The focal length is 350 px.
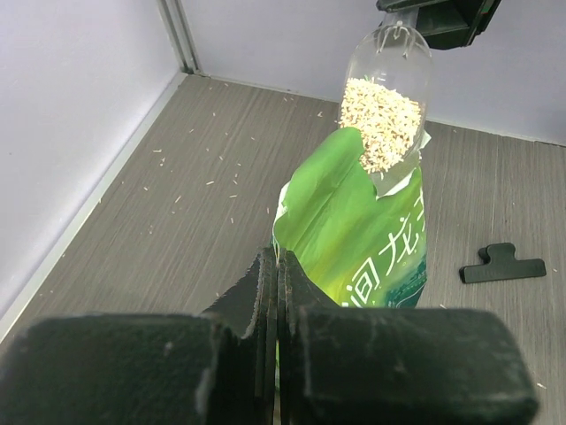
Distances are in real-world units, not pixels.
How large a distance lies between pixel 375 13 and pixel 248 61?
244 millimetres

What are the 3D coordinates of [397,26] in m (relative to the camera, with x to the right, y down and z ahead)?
(0.084, -0.138, 0.253)

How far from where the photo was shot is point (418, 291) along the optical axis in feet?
1.010

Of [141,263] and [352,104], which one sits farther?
[141,263]

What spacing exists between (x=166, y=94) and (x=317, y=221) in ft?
1.845

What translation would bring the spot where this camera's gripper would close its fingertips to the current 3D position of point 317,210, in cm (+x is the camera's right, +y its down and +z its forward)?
(2.0, -2.0, 2.5)

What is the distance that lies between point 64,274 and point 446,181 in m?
0.548

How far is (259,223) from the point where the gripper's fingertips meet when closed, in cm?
33.7

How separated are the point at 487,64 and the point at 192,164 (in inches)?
18.32

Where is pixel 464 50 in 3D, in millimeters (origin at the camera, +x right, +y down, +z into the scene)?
(260, -236, 494)

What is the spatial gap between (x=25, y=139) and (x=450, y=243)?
55.9 cm

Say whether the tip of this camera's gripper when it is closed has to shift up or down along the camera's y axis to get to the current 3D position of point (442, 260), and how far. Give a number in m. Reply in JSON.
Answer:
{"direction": "down", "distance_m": 0.041}

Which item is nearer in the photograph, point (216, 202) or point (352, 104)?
point (352, 104)

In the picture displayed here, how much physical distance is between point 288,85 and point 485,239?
423 millimetres

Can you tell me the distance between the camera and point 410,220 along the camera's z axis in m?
0.254

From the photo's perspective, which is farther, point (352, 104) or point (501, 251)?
point (501, 251)

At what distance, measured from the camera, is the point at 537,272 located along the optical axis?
0.420 metres

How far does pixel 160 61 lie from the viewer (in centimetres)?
62.7

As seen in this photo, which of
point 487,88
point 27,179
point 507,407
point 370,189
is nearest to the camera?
point 507,407

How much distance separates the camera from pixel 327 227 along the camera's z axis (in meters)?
0.183

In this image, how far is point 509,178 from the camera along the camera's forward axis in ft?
1.635

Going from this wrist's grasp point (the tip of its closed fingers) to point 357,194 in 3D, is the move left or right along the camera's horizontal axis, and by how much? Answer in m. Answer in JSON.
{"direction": "right", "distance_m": 0.046}

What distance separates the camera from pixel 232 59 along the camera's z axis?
646 mm

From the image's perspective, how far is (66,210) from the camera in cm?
51.6

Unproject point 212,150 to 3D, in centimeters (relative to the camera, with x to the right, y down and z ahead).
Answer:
(-11.4, -10.3, 55.7)

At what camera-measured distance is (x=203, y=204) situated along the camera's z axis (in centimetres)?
50.7

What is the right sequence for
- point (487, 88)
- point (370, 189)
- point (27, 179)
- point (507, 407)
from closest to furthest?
point (507, 407) → point (370, 189) → point (27, 179) → point (487, 88)
